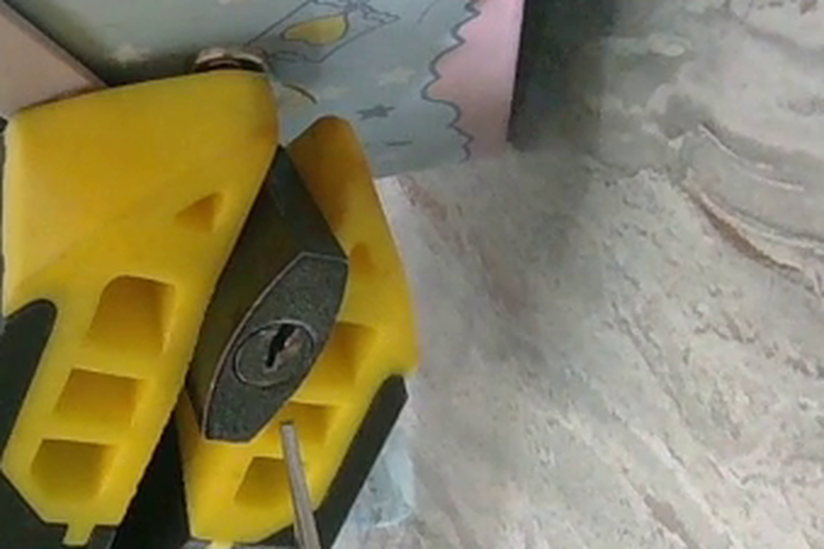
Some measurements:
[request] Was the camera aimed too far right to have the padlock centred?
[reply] yes
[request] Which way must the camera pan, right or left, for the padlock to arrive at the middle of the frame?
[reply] left
